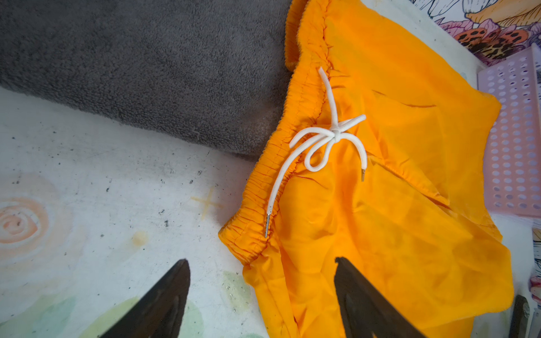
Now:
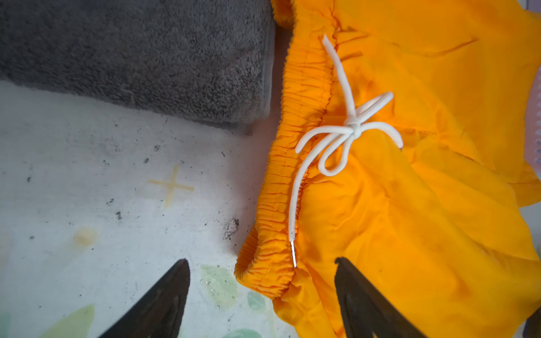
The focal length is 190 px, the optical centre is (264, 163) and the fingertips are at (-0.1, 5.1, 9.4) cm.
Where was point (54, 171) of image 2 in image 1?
[125, 185]
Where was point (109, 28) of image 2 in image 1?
[186, 90]
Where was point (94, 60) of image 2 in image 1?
[178, 111]
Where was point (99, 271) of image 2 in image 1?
[146, 269]
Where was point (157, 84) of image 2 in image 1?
[216, 128]
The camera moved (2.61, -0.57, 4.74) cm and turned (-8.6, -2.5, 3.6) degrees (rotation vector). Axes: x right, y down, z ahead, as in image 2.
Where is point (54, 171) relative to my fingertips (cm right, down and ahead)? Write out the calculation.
Match in image 1: (125, 185)
Lens distortion: small
With the camera's turn undone = (125, 185) rotated by (8.6, 2.5, -3.6) degrees = (139, 164)
Disparity in x = 139 − 54 = 85 px
Pixels from centre = 139 − 264 = -125 px
Depth = (focal length × move right − pixels from centre × move ahead) / disparity = (190 × 2.61 − (-125) × 4.74) / 85 = (495.9 − (-592.5)) / 85 = 1088.4 / 85 = 12.8 cm
Right of the camera = (x − centre x) × depth / focal length = (54 − 264) × 12.8 / 190 = -14.1 cm
Down from the camera = (y − centre y) × depth / focal length = (171 − 163) × 12.8 / 190 = 0.5 cm
From the fingertips = (right, down, depth) − fingertips = (-14.1, 0.5, 12.8) − (-0.1, 5.1, 9.4) = (-14.0, -4.6, 3.4) cm
Between the fingers? no
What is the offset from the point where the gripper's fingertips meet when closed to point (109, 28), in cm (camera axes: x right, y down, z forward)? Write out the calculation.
Match in image 1: (186, 90)
Lens distortion: small
With the camera's turn undone = (186, 90) rotated by (8.6, 2.5, -3.6) degrees = (185, 62)
Disparity in x = 185 − 109 = 76 px
Pixels from centre = 185 − 264 = -79 px
Depth = (focal length × move right − pixels from centre × move ahead) / disparity = (190 × 2.61 − (-79) × 4.74) / 76 = (495.9 − (-374.46)) / 76 = 870.36 / 76 = 11.5 cm
Right of the camera ≈ -9.4 cm
Down from the camera ≈ -7.7 cm
From the fingertips = (right, down, depth) − fingertips = (-9.4, -7.7, 11.5) − (-0.1, 5.1, 9.4) = (-9.3, -12.8, 2.1) cm
Between the fingers? no
